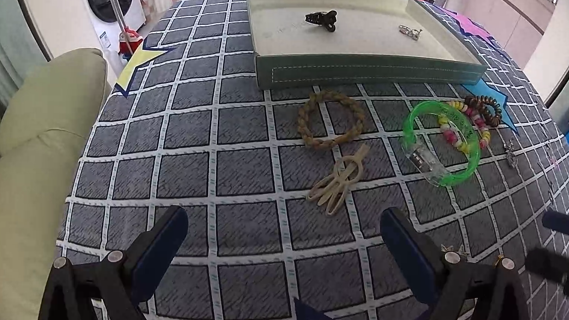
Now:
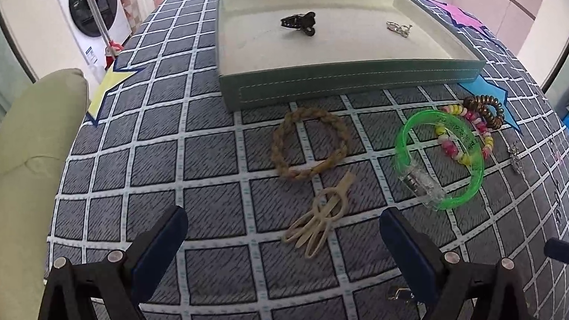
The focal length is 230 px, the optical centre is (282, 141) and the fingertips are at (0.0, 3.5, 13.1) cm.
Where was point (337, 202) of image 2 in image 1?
[354, 169]
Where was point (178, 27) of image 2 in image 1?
[206, 15]
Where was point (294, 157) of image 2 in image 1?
[317, 130]
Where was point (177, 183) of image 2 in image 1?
[211, 146]
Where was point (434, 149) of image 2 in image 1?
[437, 136]
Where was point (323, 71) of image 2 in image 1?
[344, 60]
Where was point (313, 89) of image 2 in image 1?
[334, 75]
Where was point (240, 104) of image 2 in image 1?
[271, 83]
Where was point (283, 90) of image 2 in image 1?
[308, 74]
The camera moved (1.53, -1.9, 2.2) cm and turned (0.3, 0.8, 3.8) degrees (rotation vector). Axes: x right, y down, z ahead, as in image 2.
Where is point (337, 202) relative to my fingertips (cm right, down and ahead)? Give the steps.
In image 1: (354, 169)
Lens distortion: small
Without the rotation = (354, 169) rotated by (-0.3, -0.8, -3.8) degrees = (352, 165)
Parallax in y = 165 − 202 = -37 px
Pixels from centre = 165 − 141 = 24 px
Depth = (focal length × move down − pixels from centre × move ahead) ÷ parallax = (230 × (-1.9) − 24 × 2.2) ÷ (-37) = (-437 − 52.8) ÷ (-37) = -489.8 ÷ (-37) = 13.2 cm
Right of the camera ≈ 3.3 cm
Down from the camera ≈ 3.7 cm
Offset = (right, down, depth) − fingertips = (3.3, 3.7, 13.2) − (0.0, 3.5, 13.1) = (3.3, 0.2, 0.1) cm
Would the fingertips close on that exact spot? maybe
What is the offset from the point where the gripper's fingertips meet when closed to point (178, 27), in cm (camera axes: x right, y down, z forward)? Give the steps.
In image 1: (206, 15)
Lens distortion: too large to triangulate
Depth by eye ≈ 26.1 cm
Right of the camera ≈ -14.1 cm
Down from the camera ≈ -15.4 cm
Offset = (right, down, depth) − fingertips = (-14.1, -15.4, 26.1) − (0.0, 3.5, 13.1) = (-14.1, -18.9, 13.0) cm
Would the fingertips close on that exact spot? no
